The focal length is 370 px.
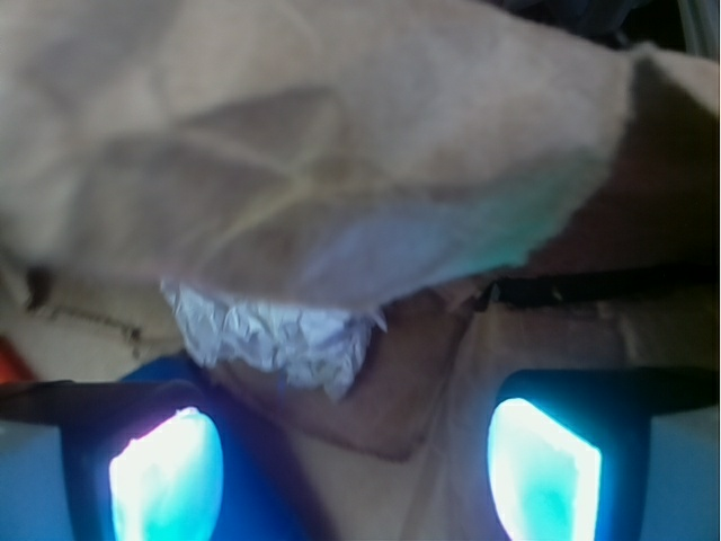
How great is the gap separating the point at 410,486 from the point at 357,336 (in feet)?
0.18

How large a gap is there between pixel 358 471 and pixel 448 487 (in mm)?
28

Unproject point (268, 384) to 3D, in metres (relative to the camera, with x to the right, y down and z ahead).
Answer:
(-0.022, 0.032, 0.108)

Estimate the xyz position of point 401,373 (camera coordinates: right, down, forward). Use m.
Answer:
(0.018, 0.030, 0.114)

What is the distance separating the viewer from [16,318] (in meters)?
0.11

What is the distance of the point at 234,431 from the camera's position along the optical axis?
4.25 inches

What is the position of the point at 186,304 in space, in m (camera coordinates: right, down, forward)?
(-0.033, 0.006, 0.079)

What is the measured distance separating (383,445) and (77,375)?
0.310 ft

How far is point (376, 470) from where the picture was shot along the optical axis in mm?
111

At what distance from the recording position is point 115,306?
0.360ft

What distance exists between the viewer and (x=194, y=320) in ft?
0.27

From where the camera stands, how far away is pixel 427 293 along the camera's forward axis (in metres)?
0.12

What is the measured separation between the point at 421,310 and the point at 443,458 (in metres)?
0.05

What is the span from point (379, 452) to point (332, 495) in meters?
0.02

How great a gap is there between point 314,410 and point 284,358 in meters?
0.03

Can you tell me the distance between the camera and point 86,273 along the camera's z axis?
10.9cm

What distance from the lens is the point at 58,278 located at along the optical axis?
0.348ft

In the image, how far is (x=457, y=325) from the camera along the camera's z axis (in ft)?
0.39
